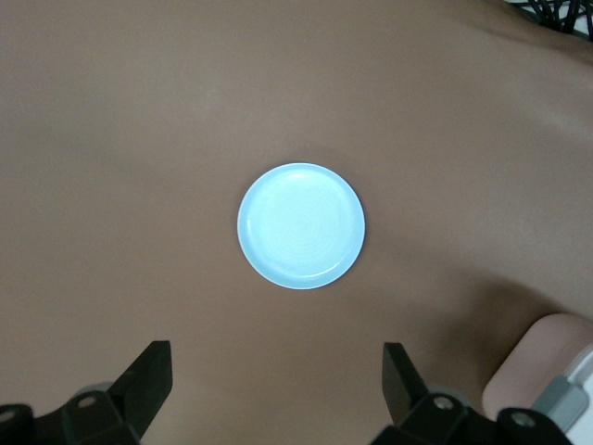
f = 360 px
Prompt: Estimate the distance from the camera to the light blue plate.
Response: 53.4 centimetres.

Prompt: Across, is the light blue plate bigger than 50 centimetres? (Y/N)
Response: N.

